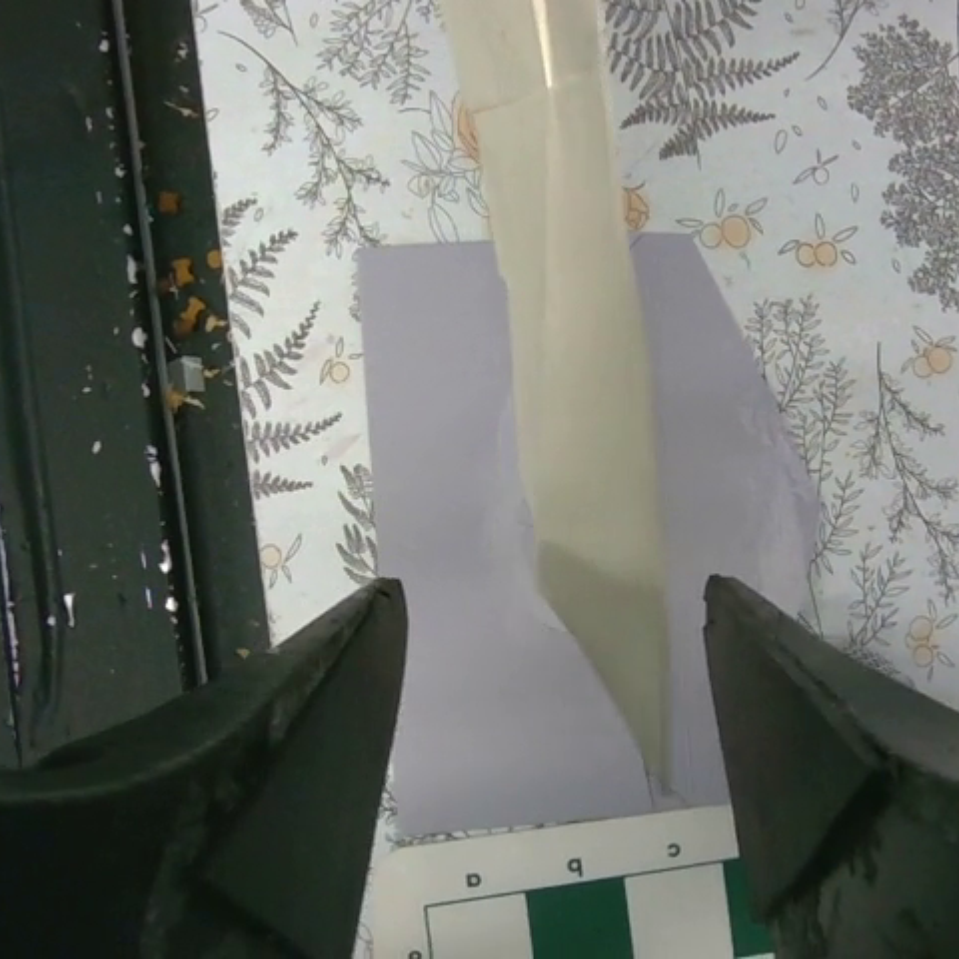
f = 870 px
Compute the lateral displacement of the envelope at (516, 750) from the center of the fingertips.
1.5 centimeters to the left
What advance is still needed to bring the fingertips level with the envelope at (516, 750)?
5.0 centimeters
